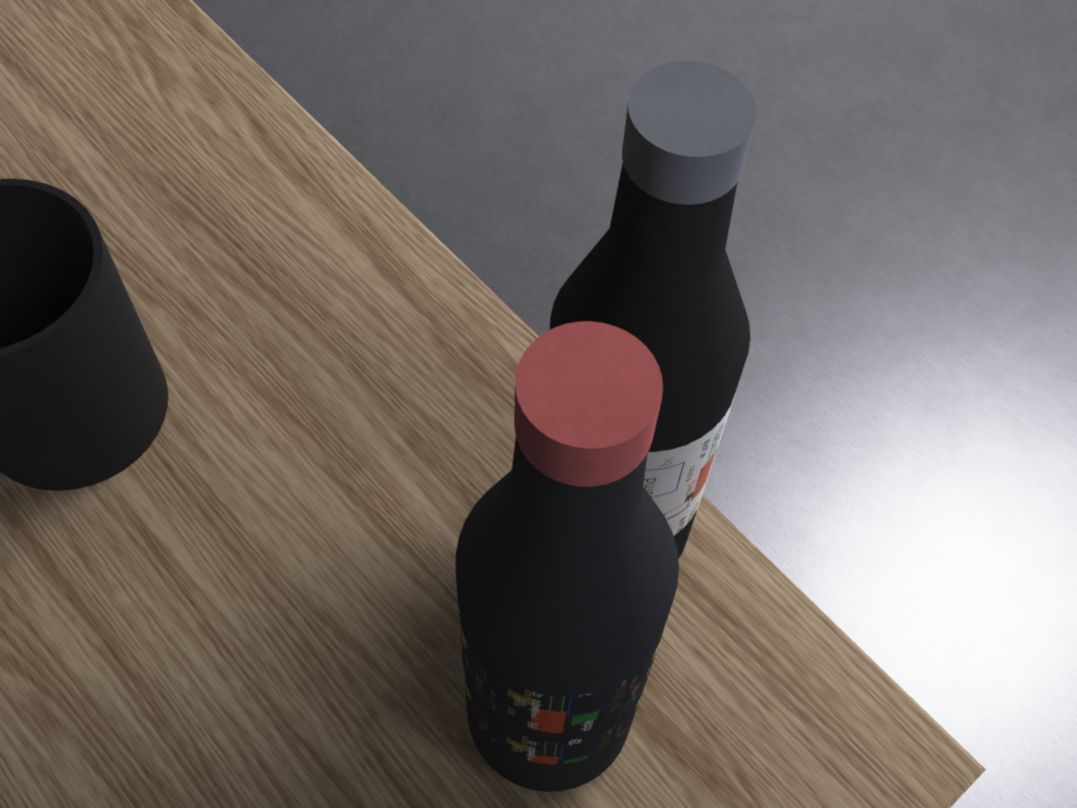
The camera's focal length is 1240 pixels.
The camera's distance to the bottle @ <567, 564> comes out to 0.291m.
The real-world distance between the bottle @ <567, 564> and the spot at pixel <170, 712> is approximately 0.222m.
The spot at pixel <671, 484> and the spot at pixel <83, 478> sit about 0.237m from each other.
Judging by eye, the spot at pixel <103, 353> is 0.440m from the camera.
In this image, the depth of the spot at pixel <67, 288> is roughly 0.496m.
